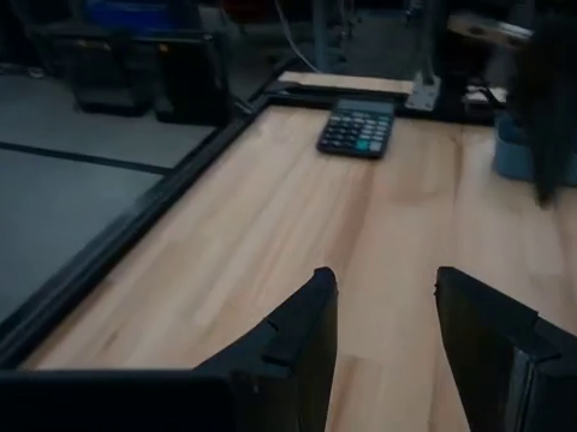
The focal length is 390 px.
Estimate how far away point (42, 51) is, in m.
3.026
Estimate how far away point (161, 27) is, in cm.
273.9
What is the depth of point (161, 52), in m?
2.285
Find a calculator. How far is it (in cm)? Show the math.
Pixel: (357, 125)
Edge pixels: (326, 124), (390, 131)
Apparent span = √((390 - 326)² + (131 - 124)²) = 64 px
True span ≈ 11.5 cm
Depth = focal length · true span / apparent span = 390 · 11.5 / 64 = 70.1 cm
